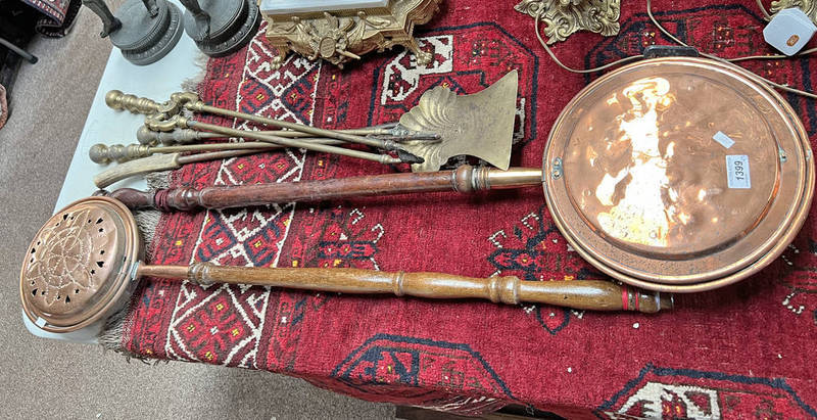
Q1. What's the overall length of the turned wooden handle at pixel (x=424, y=287)? Tell me briefly.
A1. Looks like 66.3 cm.

Q2. From the image, estimate how long the pierced copper lid at pixel (x=79, y=265) really is. Tell me briefly.
A2. My estimate is 21.2 cm.

Q3. For this image, determine the depth of the turned wooden handle at pixel (x=424, y=287). Tell me briefly.
A3. Estimated at 95.7 cm.

Q4. Range to the pierced copper lid at pixel (x=79, y=265)? Tell me briefly.
A4. Depth: 108.6 cm.

